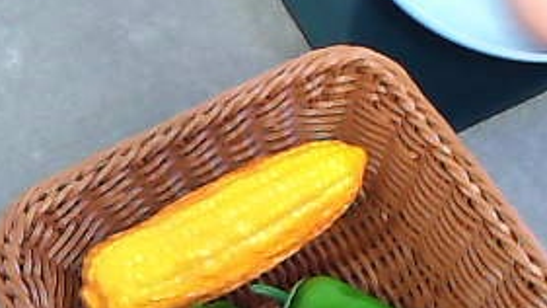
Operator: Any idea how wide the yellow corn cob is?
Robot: 4.5 cm
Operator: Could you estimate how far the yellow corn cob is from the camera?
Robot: 37.8 cm
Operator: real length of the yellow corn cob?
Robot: 13.7 cm
